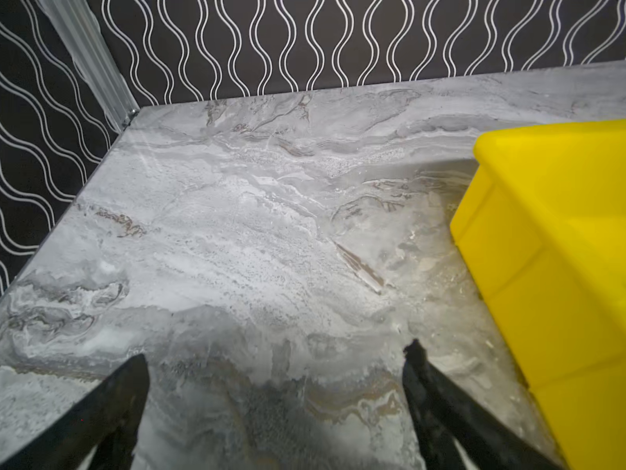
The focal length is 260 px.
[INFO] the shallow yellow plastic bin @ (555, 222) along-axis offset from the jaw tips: 0.04 m
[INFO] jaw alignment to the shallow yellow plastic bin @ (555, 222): right by 0.13 m; up by 0.04 m
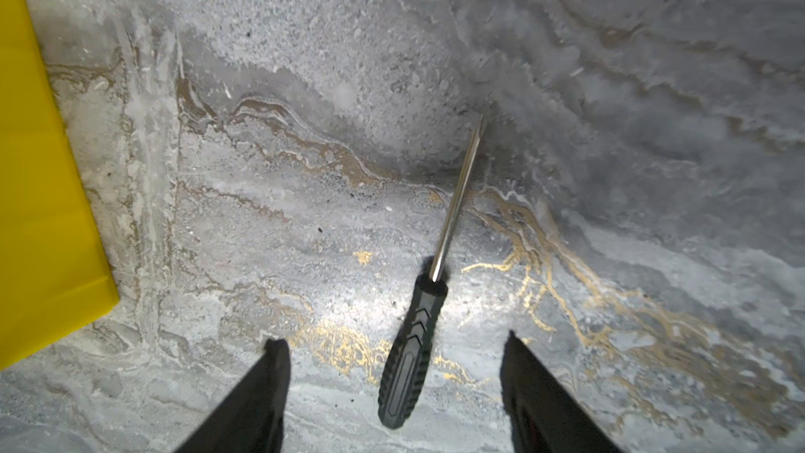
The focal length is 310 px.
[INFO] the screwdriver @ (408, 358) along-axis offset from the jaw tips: 0.03 m
